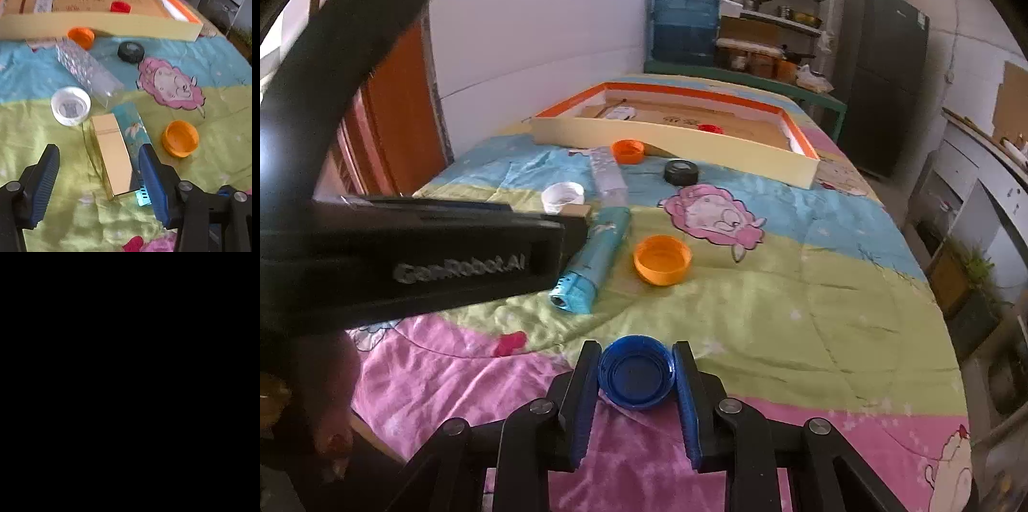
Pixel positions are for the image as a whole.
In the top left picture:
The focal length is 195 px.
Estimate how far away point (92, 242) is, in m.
0.097
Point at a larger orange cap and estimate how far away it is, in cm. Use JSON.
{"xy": [179, 138], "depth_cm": 15.0}
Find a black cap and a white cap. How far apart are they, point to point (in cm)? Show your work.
Black cap: pixel (131, 52), depth ≈ 20.4 cm
White cap: pixel (70, 105), depth ≈ 15.4 cm
Difference across the image ≈ 7.9 cm
Depth difference = 20.4 − 15.4 = 5.0 cm
Straight-line distance = √(difference across the image² + depth difference²) = √(7.9² + 5.0²) = 9.3 cm
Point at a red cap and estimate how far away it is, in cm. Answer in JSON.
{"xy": [121, 6], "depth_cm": 28.1}
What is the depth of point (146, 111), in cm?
16.8
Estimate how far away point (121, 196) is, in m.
0.119
